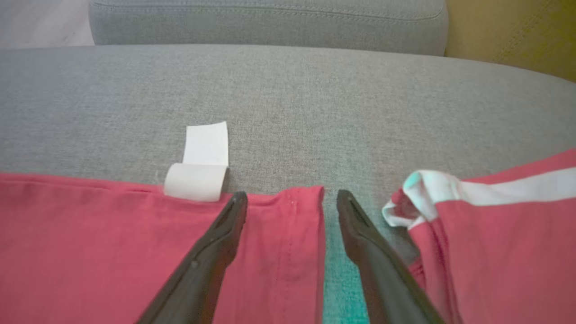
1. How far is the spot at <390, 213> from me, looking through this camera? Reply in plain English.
From the viewpoint of this photo, the spot at <390, 213> is 10.9 centimetres away.
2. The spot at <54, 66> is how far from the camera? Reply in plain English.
Along the camera's viewing axis, the spot at <54, 66> is 17.8 centimetres out.
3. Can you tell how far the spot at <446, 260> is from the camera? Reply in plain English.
From where the picture was taken, the spot at <446, 260> is about 7.6 centimetres away.
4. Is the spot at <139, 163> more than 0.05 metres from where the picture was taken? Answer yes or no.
yes
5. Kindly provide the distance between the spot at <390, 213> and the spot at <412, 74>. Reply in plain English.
From the spot at <390, 213> to the spot at <412, 74> it is 14.2 centimetres.
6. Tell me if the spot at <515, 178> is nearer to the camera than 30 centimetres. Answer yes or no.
yes
